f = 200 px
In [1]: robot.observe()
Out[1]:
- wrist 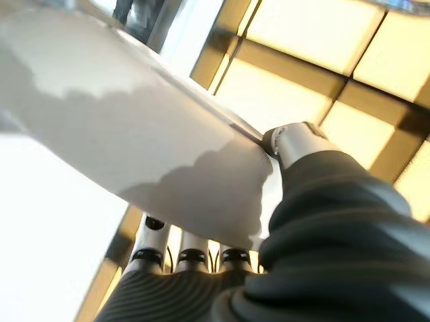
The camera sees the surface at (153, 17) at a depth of 304 millimetres.
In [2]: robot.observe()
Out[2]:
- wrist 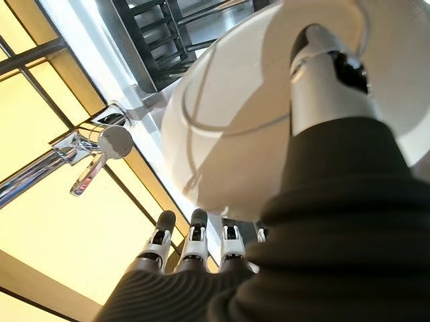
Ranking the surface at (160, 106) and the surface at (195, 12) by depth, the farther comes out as the surface at (160, 106).
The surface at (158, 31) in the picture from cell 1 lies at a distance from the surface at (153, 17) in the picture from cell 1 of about 17 millimetres.
